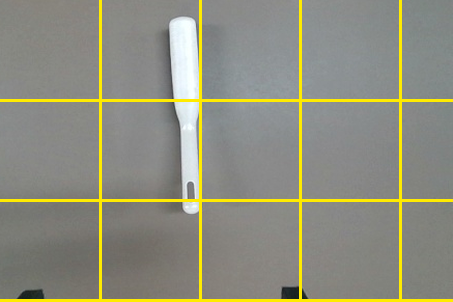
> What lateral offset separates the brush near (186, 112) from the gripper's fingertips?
1 cm right
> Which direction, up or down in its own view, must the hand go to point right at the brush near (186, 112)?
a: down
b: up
b
